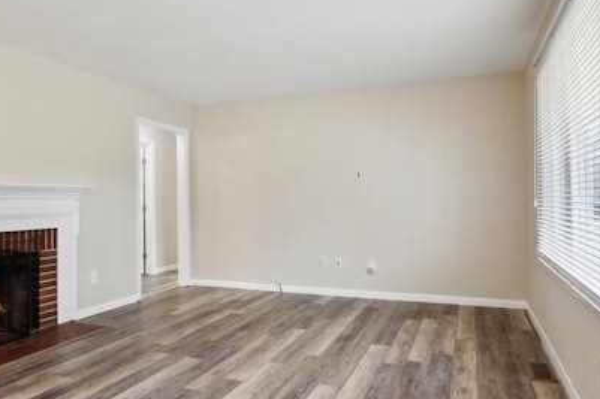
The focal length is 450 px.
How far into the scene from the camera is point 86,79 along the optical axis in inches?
169

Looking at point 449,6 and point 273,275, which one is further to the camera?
point 273,275

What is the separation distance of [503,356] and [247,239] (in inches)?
129

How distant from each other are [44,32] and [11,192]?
1290 mm

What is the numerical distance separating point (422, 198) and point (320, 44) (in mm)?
2158

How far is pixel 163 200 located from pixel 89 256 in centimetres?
288

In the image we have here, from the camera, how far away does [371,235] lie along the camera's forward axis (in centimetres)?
520

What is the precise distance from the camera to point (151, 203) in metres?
7.02

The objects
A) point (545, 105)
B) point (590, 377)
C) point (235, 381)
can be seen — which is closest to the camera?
point (590, 377)

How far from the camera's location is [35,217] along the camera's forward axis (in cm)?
372

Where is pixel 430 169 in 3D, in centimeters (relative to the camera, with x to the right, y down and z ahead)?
(140, -32, 499)

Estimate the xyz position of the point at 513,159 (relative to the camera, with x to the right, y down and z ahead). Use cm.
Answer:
(216, -41, 472)

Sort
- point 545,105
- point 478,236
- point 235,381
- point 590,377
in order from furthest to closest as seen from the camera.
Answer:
point 478,236
point 545,105
point 235,381
point 590,377

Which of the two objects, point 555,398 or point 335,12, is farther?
point 335,12

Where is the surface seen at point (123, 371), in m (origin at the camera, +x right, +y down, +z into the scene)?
(-1.20, 1.16, 2.92)

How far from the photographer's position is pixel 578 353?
2.48 m

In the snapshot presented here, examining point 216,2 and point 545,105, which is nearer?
point 216,2

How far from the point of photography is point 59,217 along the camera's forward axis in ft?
13.0

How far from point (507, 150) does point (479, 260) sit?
46.5 inches

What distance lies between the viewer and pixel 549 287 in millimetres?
3341

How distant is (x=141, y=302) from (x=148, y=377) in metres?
2.23

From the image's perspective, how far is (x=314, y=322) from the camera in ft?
13.8

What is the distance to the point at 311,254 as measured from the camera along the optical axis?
215 inches
